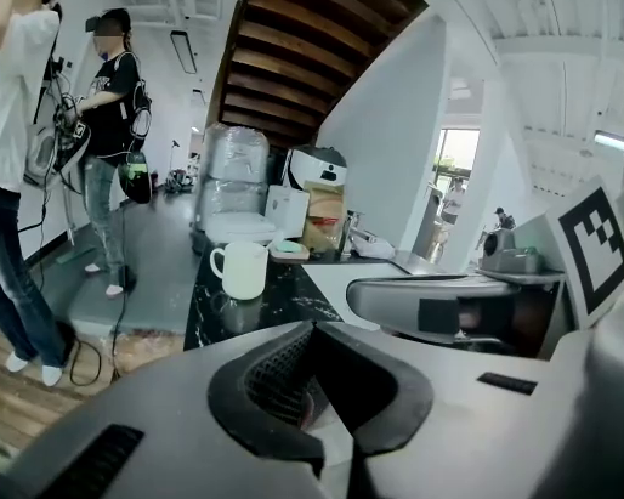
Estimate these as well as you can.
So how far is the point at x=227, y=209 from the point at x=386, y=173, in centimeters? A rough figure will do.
133 centimeters
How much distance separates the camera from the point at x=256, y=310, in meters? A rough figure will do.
0.34 meters
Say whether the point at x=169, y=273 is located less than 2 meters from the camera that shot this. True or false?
true
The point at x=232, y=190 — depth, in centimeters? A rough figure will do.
135 centimeters
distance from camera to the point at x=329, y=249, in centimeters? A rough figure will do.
73 centimeters
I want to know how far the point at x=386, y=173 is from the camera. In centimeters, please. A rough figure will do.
136 centimeters
